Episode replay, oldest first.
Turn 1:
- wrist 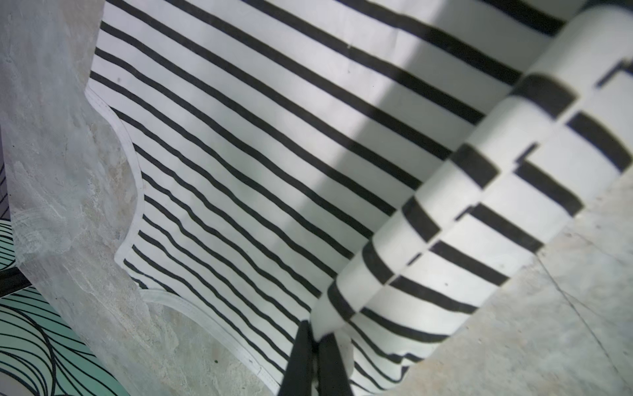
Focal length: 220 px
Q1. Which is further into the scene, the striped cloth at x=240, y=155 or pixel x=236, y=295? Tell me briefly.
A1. Pixel x=236, y=295 is further away.

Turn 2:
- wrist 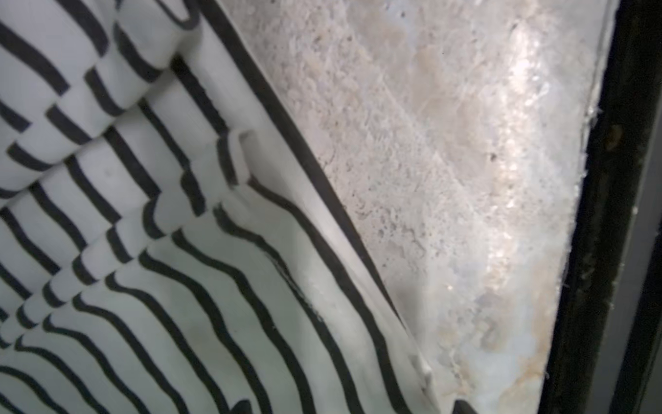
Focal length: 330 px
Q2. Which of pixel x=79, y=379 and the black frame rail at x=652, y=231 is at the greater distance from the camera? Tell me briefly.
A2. That would be pixel x=79, y=379.

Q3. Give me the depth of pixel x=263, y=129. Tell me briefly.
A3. Estimated at 4.2 in.

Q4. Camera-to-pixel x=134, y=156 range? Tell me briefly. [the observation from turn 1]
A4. About 7.6 in from the camera.

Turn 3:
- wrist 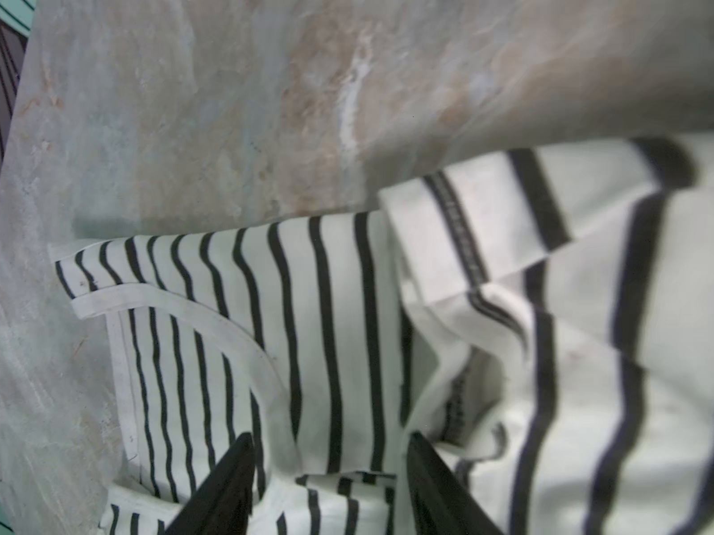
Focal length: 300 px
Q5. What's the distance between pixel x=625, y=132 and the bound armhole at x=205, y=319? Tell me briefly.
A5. Around 6.5 in, point to point.

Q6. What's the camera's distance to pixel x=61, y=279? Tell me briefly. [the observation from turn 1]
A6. The depth is 12.6 in.

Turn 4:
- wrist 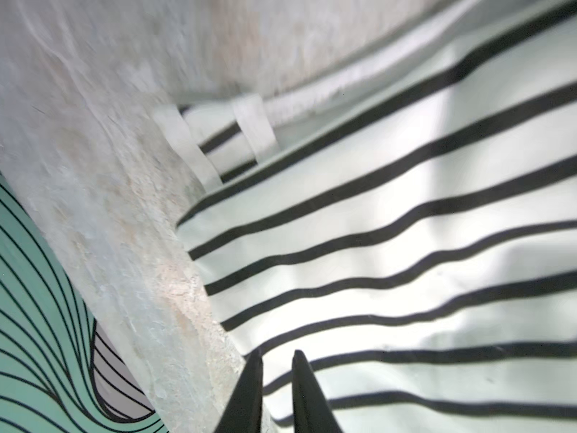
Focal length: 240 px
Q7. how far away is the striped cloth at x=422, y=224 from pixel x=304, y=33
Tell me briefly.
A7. My estimate is 3.1 in.

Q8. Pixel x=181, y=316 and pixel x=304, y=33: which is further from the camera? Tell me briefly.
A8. I'd go with pixel x=181, y=316.

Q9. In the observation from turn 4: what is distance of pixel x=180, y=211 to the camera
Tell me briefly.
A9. 5.2 in or so.

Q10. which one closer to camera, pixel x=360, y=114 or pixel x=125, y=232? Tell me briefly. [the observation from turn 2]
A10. Pixel x=360, y=114 is nearer the lens.

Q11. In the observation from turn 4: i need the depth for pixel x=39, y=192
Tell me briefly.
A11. About 6.6 in from the camera.

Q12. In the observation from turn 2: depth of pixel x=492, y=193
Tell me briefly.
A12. That's 4.0 in.

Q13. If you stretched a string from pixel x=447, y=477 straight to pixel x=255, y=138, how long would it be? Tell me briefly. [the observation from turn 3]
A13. 5.0 in or so.

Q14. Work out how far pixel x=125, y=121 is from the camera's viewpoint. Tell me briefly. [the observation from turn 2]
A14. Looks like 4.4 in.

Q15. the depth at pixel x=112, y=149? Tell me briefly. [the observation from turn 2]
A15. Roughly 4.6 in from the viewpoint.

